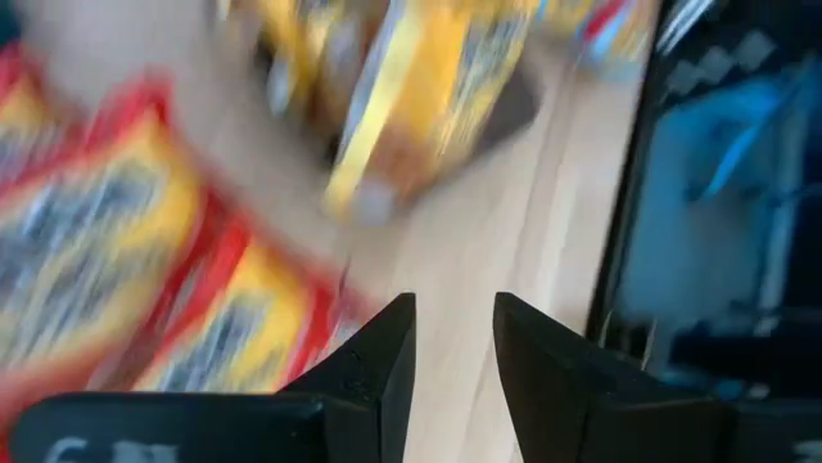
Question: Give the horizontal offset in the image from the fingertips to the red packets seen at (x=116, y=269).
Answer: 4.4 in to the left

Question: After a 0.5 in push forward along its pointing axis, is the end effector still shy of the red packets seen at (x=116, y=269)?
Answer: Yes

